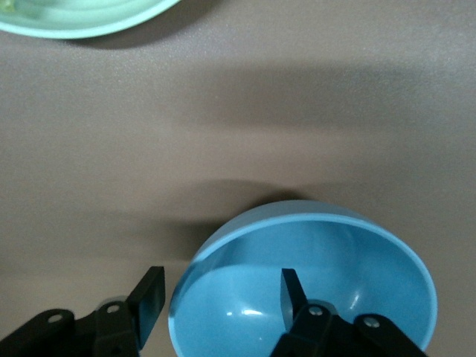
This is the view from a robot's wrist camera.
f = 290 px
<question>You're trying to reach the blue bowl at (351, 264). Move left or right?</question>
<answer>Right, that's it.</answer>
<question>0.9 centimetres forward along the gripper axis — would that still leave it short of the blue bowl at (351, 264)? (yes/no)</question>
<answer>Yes</answer>
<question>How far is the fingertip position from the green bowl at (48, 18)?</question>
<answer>16.0 centimetres away.</answer>
